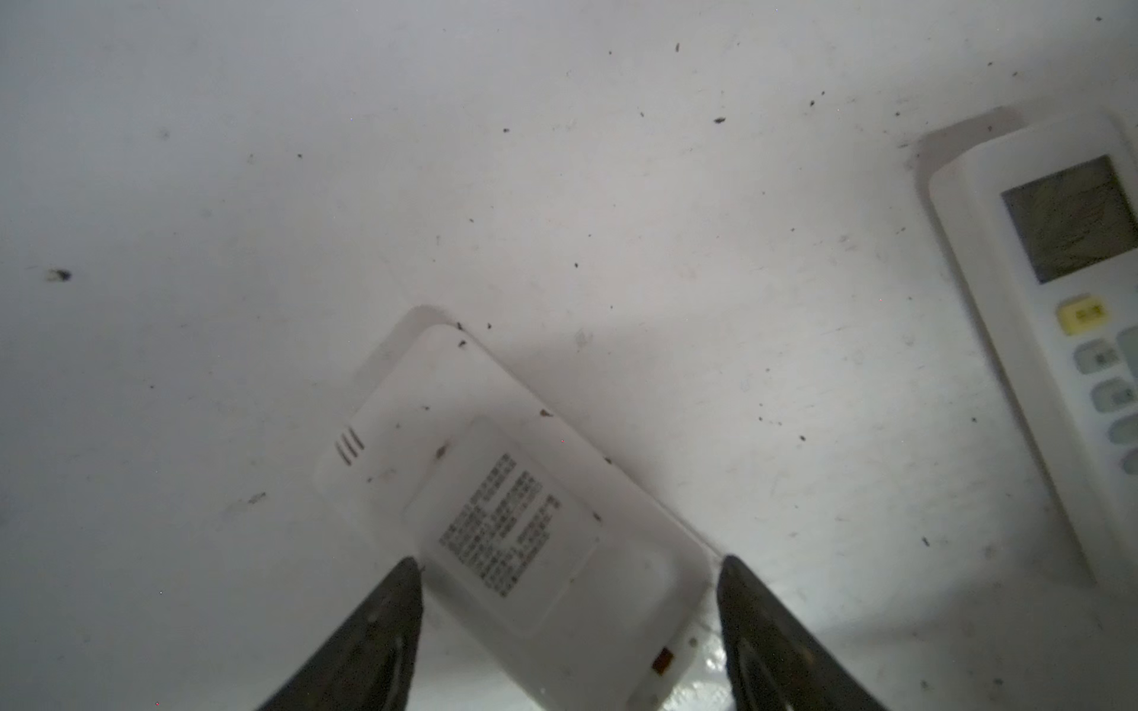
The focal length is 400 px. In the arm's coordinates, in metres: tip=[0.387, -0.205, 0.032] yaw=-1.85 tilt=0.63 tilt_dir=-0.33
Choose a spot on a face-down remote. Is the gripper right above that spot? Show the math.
Face-down remote: pixel (517, 517)
Where the gripper would land: (561, 570)
Offset right in the image ≈ -0.011 m
Offset up in the image ≈ 0.012 m
Image right, in the arm's axes = (cos(yaw), sin(yaw)) = (cos(-1.85), sin(-1.85)) = (-0.276, -0.961)
Image up, in the arm's axes = (-sin(yaw), cos(yaw)) = (0.961, -0.276)
Move = offset right × image right + offset up × image up = -0.011 × (-0.276, -0.961) + 0.012 × (0.961, -0.276) = (0.015, 0.007) m
Target = tip + move = (0.387, -0.205) + (0.015, 0.007) = (0.402, -0.198) m
Length of the move = √(0.015² + 0.007²) = 0.017 m
Lined up (within 0.02 m)? 0.017 < 0.02, so yes
